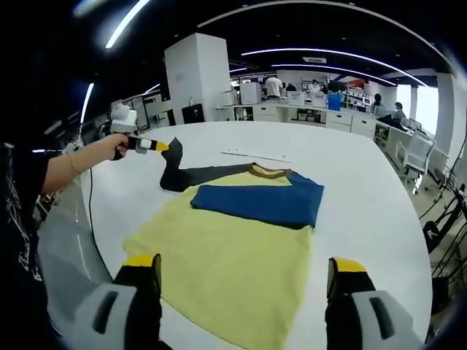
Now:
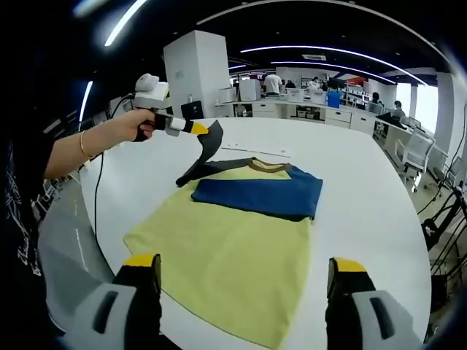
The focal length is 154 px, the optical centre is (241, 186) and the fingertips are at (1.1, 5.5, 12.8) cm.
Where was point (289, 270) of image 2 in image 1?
[288, 280]
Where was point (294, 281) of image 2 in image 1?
[293, 291]
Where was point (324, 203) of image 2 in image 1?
[325, 210]
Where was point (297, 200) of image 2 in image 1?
[297, 208]
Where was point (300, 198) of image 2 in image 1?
[300, 206]
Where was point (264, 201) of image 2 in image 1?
[264, 208]
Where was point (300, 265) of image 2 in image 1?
[300, 275]
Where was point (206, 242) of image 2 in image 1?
[204, 250]
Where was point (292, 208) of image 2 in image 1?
[292, 216]
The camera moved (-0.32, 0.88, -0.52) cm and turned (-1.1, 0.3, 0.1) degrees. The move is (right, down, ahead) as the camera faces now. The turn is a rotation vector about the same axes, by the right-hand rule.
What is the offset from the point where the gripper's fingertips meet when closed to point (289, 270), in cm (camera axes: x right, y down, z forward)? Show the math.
In image 1: (288, 280)
Lens distortion: too large to triangulate
Depth by eye ≈ 20.4 cm
Right of the camera ≈ 7.4 cm
Down from the camera ≈ 12.8 cm
From the fingertips = (right, down, depth) - fingertips = (7.4, 12.8, 20.4) - (1.1, 5.5, 12.8) = (6.3, 7.3, 7.6) cm
Between the fingers? no
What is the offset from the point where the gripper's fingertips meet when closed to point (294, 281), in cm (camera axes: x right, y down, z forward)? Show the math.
In image 1: (293, 291)
Lens distortion: too large to triangulate
Depth by eye ≈ 18.6 cm
Right of the camera ≈ 7.8 cm
Down from the camera ≈ 14.0 cm
From the fingertips = (right, down, depth) - fingertips = (7.8, 14.0, 18.6) - (1.1, 5.5, 12.8) = (6.7, 8.5, 5.8) cm
Between the fingers? no
